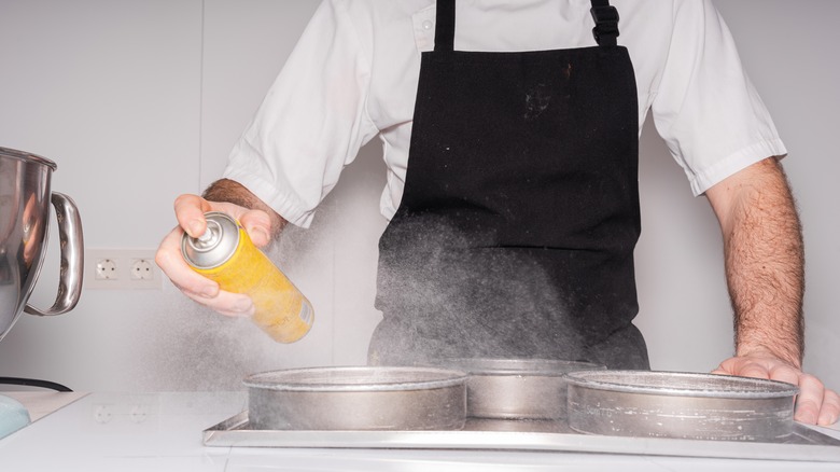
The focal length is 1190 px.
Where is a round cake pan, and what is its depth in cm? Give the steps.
Location: (681, 405)
Endpoints: (569, 399), (793, 412)
Size in pixels = sqrt((793 - 569)^2 + (412 - 399)^2) = 224 px
True size ≈ 20.6 cm
Distance from the camera = focal length * true size / size in pixels = 1190 * 20.6 / 224 = 109.4 cm
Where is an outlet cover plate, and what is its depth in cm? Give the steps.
Location: (123, 269)
Endpoints: (85, 266), (162, 273)
Size in pixels = sqrt((162 - 85)^2 + (273 - 266)^2) = 77 px
True size ≈ 14.5 cm
Distance from the camera = focal length * true size / size in pixels = 1190 * 14.5 / 77 = 224.1 cm
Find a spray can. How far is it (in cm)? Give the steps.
Location: (249, 277)
Endpoints: (184, 234), (307, 332)
Size in pixels = sqrt((307 - 184)^2 + (332 - 234)^2) = 157 px
True size ≈ 16.8 cm
Distance from the camera = focal length * true size / size in pixels = 1190 * 16.8 / 157 = 127.3 cm
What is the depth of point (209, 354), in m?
2.295
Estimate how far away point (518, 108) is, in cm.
171.7
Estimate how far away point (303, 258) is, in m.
2.302
